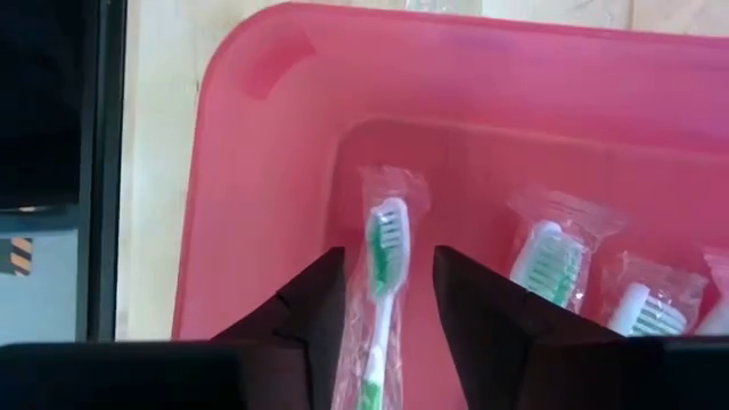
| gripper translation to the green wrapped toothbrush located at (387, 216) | left: 0.1 inches, up: 0.4 inches, forward: 0.4 inches |
